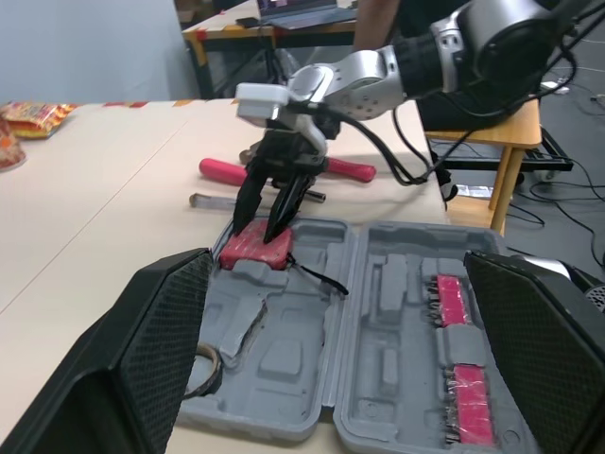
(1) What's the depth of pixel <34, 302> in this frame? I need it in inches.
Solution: About 12.4 inches from the camera.
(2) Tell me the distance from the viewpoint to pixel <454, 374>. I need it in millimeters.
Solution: Maybe 229 millimeters.
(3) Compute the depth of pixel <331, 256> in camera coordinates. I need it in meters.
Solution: It's about 0.323 meters away.
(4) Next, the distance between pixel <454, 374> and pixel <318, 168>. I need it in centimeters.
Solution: Straight line: 20.4 centimeters.
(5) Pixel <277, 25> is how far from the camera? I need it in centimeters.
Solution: 119.2 centimeters, roughly.
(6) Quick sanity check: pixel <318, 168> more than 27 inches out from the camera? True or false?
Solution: false
